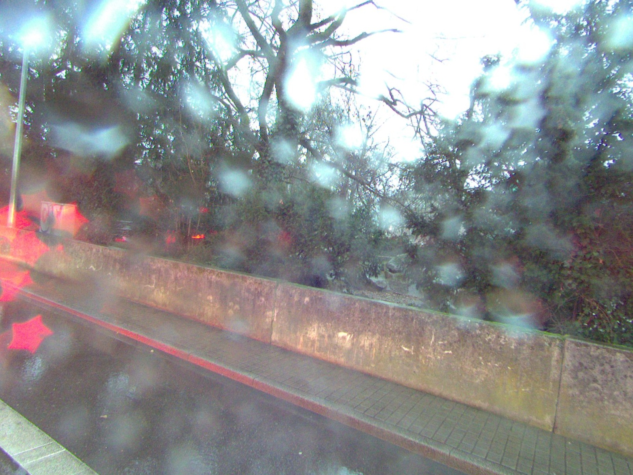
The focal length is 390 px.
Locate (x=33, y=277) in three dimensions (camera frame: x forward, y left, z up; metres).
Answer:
(8.62, 6.02, -0.83)

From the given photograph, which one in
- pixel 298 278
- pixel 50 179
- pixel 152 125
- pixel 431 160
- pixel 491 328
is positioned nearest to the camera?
pixel 431 160

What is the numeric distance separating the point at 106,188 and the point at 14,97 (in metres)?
6.90

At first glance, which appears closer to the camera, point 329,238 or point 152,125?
point 329,238

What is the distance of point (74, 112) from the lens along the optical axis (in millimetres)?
8984

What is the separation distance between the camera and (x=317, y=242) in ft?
19.8

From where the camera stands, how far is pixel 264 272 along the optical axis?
6.73m

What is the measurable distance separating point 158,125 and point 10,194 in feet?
27.8

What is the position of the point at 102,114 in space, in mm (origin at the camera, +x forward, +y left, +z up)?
(9220, 4859, 2676)

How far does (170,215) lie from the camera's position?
8916 mm

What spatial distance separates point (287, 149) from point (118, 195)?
4.24 m

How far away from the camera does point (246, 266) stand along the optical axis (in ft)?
22.9

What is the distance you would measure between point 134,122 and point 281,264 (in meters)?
4.72

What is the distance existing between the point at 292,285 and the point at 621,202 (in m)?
4.56

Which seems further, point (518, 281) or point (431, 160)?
point (518, 281)

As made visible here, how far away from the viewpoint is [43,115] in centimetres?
1289

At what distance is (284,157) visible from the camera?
7.91 metres

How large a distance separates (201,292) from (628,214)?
5.91 metres

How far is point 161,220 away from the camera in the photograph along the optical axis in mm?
8631

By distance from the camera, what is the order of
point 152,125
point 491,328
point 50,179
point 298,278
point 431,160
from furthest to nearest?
point 50,179
point 152,125
point 298,278
point 491,328
point 431,160

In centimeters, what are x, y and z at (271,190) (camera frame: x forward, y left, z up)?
(673, 75, 76)

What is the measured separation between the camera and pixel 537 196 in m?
5.36

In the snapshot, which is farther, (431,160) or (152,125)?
(152,125)
